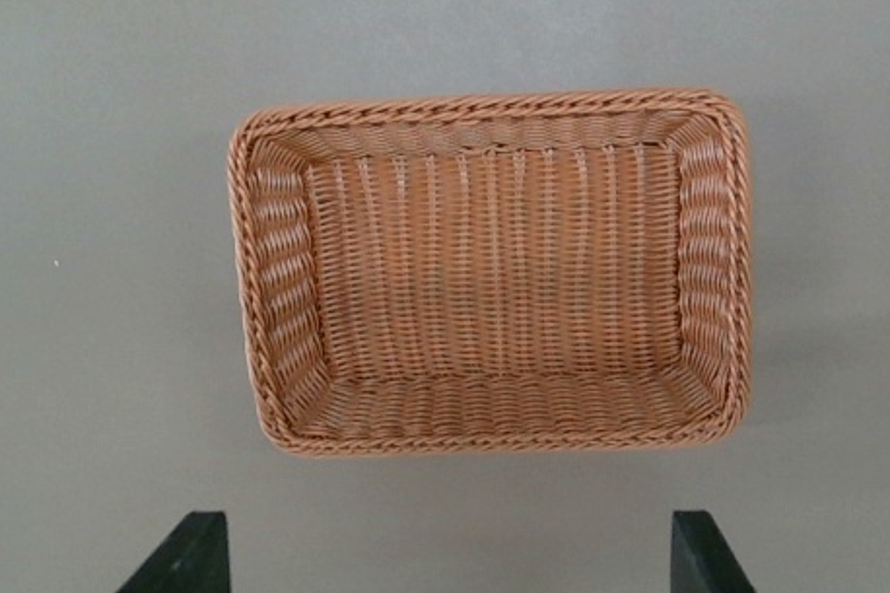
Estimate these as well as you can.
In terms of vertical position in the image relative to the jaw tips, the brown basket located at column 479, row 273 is further up.
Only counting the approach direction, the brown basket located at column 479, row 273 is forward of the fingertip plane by 401 millimetres.
